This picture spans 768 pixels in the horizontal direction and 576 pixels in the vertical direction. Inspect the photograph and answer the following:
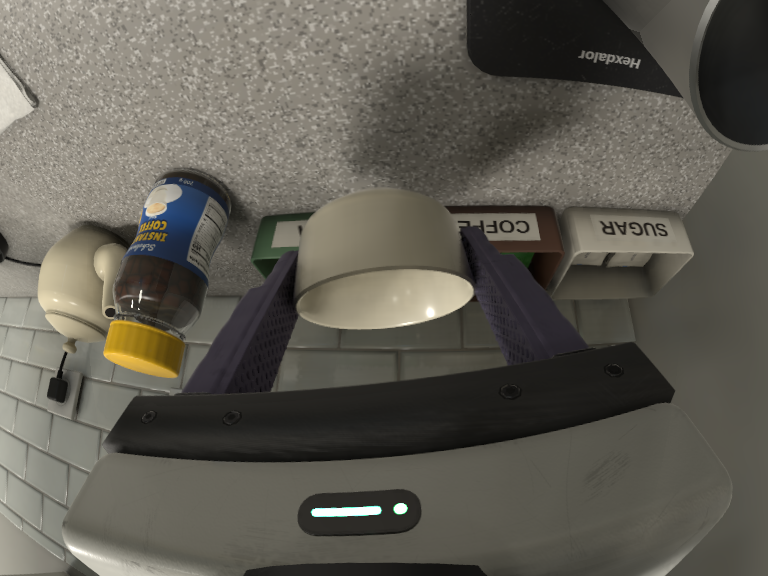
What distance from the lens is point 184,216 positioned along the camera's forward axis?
0.27m

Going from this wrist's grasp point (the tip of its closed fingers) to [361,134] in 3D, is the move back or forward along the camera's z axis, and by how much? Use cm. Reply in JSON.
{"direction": "forward", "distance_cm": 5.0}

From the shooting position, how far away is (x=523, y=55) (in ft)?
0.56

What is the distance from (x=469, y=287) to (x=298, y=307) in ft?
0.26

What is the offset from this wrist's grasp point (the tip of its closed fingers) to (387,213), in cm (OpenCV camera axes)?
(0.2, -1.4, -5.5)

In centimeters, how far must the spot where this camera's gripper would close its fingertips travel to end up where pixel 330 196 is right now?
13.9

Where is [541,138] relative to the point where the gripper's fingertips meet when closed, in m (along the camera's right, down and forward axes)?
(0.116, -0.093, 0.038)

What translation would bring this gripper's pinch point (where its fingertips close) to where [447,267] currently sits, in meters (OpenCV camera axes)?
(0.026, 0.008, -0.058)

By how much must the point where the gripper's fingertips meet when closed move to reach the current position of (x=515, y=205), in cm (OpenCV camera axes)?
(11.7, -5.7, 10.8)

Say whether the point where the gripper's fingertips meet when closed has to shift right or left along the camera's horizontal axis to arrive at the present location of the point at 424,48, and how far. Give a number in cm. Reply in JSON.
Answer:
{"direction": "right", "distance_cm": 2.5}

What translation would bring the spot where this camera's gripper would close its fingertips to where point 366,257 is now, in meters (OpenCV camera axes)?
(-0.006, 0.005, -0.064)

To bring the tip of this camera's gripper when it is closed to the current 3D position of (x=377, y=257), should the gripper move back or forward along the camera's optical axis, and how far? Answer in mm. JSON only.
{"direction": "back", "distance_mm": 65}

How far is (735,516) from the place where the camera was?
0.28m

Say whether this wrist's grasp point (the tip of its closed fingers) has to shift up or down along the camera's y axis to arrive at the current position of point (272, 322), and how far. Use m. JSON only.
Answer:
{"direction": "down", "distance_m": 0.030}

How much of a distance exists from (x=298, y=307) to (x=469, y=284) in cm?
7.9

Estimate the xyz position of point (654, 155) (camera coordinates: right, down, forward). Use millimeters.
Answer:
(219, -107, 239)

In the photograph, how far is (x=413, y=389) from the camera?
76mm

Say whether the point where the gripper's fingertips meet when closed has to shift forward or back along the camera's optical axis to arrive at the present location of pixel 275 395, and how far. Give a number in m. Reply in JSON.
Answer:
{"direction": "back", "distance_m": 0.128}

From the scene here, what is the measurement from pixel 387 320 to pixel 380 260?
8.4cm

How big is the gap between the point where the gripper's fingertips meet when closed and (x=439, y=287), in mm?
36
